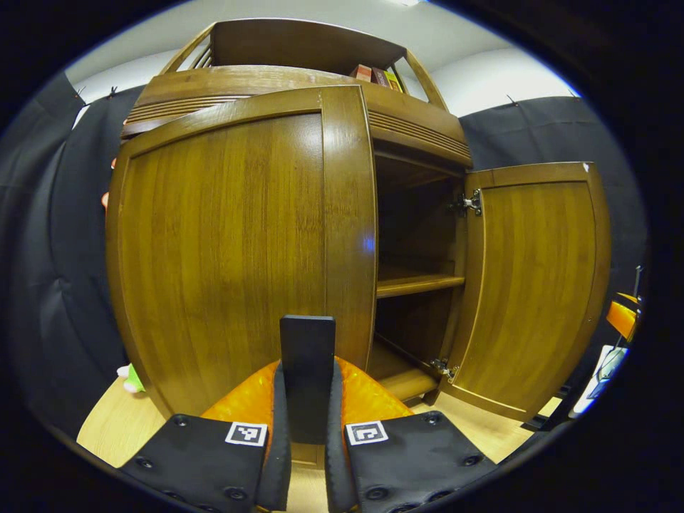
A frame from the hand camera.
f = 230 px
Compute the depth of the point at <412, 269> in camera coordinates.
I'd say 57.8 cm.

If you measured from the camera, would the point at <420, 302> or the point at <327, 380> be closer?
I'd say the point at <327, 380>.

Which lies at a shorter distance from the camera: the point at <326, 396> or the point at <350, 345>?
The closer one is the point at <326, 396>.

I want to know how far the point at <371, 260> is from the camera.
The camera is 15.0 cm from the point at <371, 260>.

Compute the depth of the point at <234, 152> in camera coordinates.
Maybe 14.5 cm.

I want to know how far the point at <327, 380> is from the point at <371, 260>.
Estimated: 8.8 cm.

